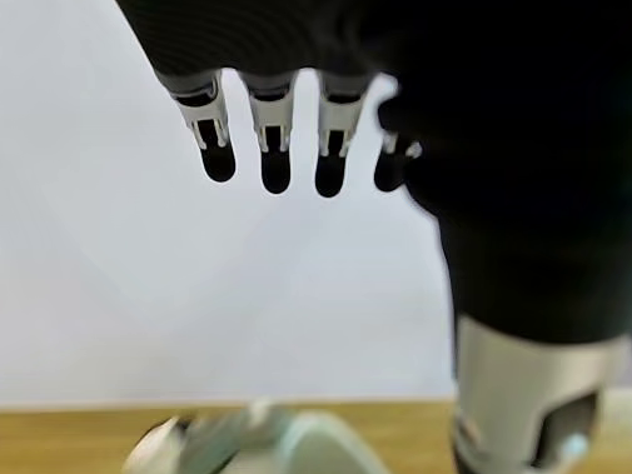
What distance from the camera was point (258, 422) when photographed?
0.463 ft

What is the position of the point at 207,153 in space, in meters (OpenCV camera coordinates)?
(-0.044, -0.033, 0.159)

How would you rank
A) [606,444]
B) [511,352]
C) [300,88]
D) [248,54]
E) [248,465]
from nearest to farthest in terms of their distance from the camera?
[511,352] → [248,54] → [248,465] → [606,444] → [300,88]

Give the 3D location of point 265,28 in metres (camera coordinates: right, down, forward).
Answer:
(-0.009, -0.039, 0.075)

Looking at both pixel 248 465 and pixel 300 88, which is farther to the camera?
pixel 300 88

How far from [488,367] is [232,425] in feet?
0.35

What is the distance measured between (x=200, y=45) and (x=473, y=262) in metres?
0.07

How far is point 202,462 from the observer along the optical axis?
13.2 centimetres

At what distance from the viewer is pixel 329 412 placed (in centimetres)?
18.8

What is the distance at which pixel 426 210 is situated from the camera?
0.07m

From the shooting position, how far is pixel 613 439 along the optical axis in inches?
9.12

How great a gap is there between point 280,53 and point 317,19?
19 mm

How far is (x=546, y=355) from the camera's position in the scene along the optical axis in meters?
0.06

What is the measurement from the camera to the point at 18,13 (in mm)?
339

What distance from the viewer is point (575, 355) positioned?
2.43 inches

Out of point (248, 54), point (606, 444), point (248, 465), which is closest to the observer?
point (248, 54)

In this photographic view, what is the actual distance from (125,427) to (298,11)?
0.19m

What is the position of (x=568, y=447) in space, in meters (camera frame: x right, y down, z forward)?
(0.052, 0.043, 0.076)

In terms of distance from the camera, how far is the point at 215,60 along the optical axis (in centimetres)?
8.9

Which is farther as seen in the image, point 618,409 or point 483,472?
point 618,409

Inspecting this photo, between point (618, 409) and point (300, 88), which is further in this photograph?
point (300, 88)

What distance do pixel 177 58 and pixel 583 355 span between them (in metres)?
0.10

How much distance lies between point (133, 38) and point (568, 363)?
40.0 cm
